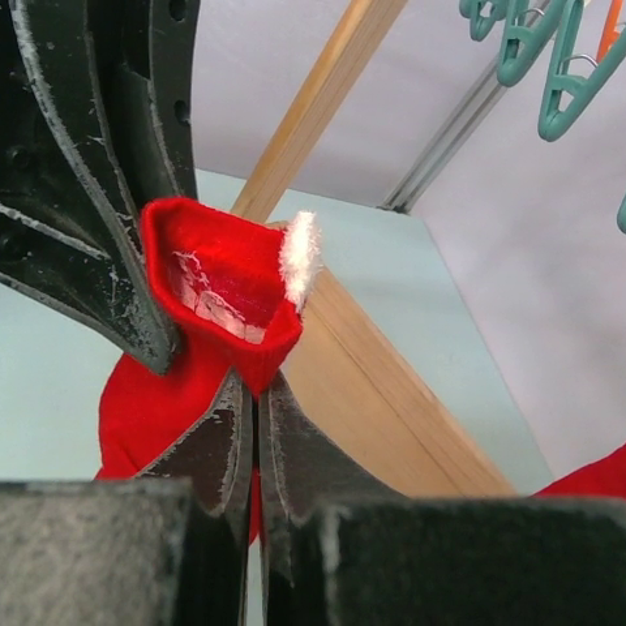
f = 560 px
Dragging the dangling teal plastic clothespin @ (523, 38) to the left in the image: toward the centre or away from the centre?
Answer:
Toward the centre.
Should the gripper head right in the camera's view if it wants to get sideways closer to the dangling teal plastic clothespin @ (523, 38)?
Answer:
Yes.
